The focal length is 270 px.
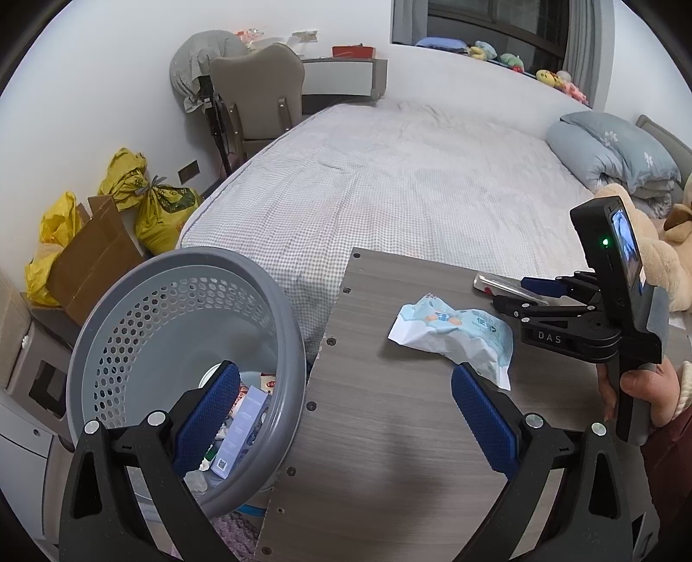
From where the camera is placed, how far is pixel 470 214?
0.500 meters

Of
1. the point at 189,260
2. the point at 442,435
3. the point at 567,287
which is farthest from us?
the point at 189,260

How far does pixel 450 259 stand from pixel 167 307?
0.425 m

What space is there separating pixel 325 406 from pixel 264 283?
0.108 m

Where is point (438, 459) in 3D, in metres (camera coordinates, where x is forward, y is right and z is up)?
(0.155, 0.067, -0.123)

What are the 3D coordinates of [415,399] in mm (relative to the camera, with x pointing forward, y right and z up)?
(186, 53, -84)

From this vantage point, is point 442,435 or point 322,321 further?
point 322,321

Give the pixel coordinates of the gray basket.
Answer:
[108,329]

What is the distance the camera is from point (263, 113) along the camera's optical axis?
0.959 meters

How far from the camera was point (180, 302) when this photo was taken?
28.2 cm

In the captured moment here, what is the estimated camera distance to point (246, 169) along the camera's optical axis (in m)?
0.650

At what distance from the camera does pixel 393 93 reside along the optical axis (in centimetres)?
127.2

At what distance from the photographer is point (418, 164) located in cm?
64.5

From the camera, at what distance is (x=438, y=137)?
0.830 m

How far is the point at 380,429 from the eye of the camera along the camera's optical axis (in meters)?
0.173

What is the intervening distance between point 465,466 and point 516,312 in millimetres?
137

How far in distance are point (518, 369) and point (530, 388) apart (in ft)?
0.075

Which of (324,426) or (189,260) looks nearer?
(324,426)
